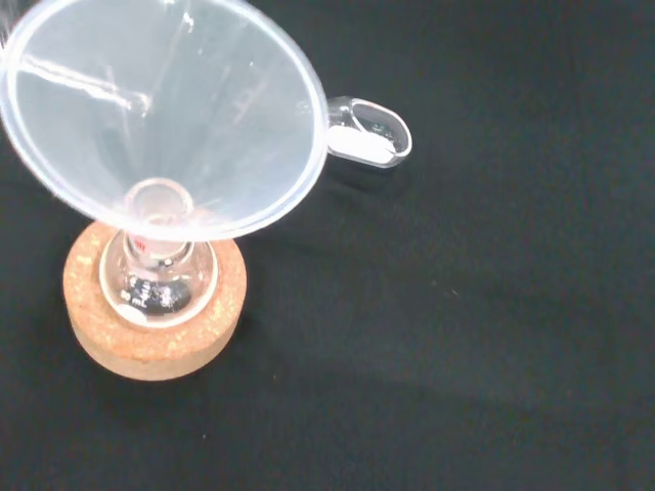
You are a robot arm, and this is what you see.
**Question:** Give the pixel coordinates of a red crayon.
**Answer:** This photo doesn't show any red crayon.

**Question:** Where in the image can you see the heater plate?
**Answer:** This photo doesn't show any heater plate.

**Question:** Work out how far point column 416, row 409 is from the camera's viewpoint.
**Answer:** roughly 31.7 centimeters

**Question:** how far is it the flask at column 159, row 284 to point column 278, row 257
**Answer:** roughly 8.6 centimeters

